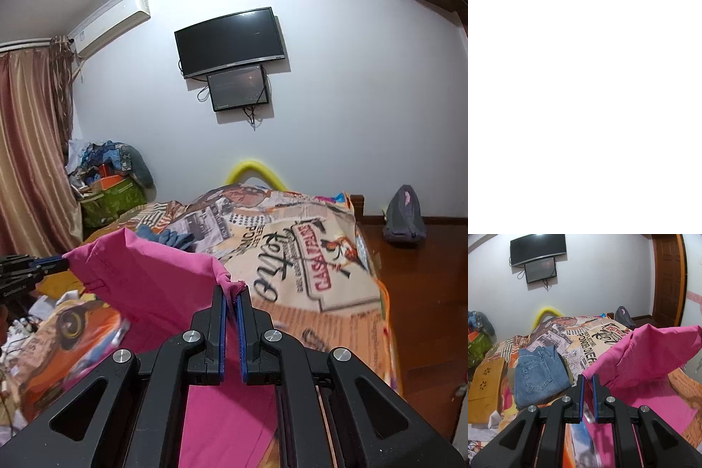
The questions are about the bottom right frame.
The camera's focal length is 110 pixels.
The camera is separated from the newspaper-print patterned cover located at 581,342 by 0.66 m.
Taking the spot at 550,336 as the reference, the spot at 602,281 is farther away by 0.75 m.
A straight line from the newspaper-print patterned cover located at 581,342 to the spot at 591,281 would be 1.22 m long.
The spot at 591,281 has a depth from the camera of 1.39 m.
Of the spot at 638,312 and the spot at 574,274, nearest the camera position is the spot at 574,274.
